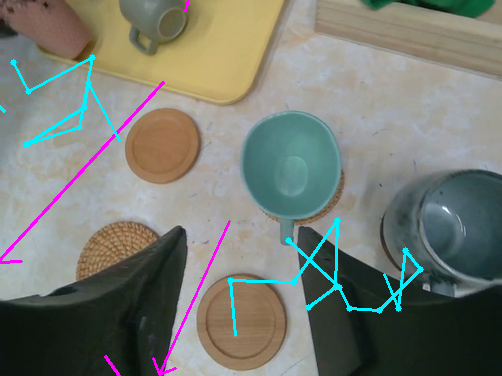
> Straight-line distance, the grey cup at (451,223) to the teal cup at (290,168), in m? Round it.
0.16 meters.
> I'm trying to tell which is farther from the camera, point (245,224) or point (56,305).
Point (245,224).
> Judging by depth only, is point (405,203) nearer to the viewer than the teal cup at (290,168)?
Yes.
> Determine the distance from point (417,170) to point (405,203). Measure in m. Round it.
0.09 meters.
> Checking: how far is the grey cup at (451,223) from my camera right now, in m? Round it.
0.28 meters.
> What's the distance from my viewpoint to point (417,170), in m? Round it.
0.31 meters.
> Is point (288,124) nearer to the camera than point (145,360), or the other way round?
Point (145,360).
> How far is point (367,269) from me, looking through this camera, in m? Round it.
0.09 meters.
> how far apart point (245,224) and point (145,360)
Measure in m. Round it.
0.24 meters.
